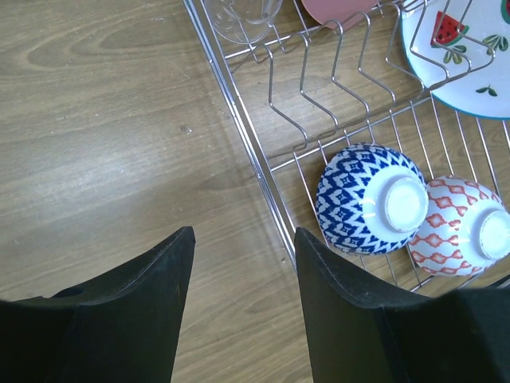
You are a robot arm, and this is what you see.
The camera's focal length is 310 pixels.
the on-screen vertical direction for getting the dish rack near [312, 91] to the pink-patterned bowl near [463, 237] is down
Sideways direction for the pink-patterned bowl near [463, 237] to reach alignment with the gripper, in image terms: left.
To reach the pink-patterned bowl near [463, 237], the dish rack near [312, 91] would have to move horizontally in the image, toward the right.
